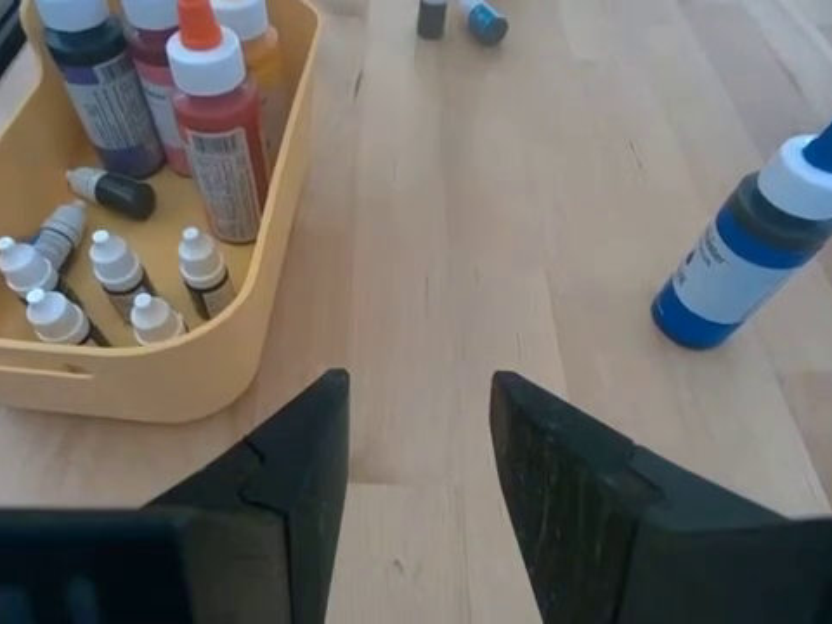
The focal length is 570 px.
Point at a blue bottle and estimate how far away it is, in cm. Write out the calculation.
Location: (85, 40)
Opposite edges: (70, 95), (136, 73)
Span in pixels = sqrt((136 - 70)^2 + (95 - 73)^2) = 70 px
Actual span: about 3.2 cm
Depth = focal length * actual span / span in pixels = 570 * 3.2 / 70 = 26.1 cm
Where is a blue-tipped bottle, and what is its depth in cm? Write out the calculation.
Location: (779, 217)
Opposite edges: (743, 181), (816, 249)
Span in pixels = sqrt((816 - 743)^2 + (249 - 181)^2) = 100 px
Actual span: about 3.3 cm
Depth = focal length * actual span / span in pixels = 570 * 3.3 / 100 = 18.8 cm
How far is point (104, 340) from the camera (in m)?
0.231
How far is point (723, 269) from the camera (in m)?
0.211
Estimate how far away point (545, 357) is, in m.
0.243
